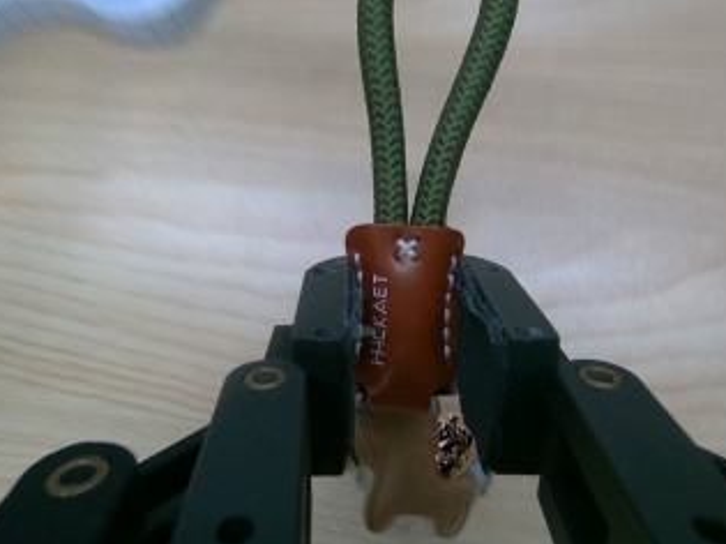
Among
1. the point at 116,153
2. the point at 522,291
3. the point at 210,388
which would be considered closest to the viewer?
the point at 522,291

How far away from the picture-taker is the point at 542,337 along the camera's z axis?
0.243ft

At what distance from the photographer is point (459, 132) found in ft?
0.335

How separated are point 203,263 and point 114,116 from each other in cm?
7.4

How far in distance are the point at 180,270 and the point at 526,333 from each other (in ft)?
0.456

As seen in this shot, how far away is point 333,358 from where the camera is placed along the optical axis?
7.7 cm

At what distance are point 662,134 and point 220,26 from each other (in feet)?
0.567

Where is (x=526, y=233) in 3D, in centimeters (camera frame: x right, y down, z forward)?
(5.6, -1.3, 17.2)

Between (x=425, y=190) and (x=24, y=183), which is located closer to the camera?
(x=425, y=190)

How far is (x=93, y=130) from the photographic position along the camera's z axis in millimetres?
198

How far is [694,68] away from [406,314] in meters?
0.161

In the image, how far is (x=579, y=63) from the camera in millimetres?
183

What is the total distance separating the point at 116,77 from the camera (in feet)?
0.662

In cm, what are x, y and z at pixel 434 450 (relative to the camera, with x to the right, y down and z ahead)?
(1.5, 3.7, 10.3)

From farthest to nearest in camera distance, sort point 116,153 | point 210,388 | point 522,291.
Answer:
point 116,153 > point 210,388 > point 522,291

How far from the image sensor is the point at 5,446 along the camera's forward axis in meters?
0.173

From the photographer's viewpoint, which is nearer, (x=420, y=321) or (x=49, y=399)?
(x=420, y=321)

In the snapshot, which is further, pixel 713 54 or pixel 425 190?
pixel 713 54

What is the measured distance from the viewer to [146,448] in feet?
0.552

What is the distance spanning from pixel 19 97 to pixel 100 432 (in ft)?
0.461

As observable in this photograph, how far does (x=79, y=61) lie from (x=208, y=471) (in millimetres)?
211

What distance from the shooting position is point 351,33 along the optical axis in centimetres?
19.5

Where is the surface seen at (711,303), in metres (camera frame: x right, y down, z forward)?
(0.113, 0.010, 0.161)
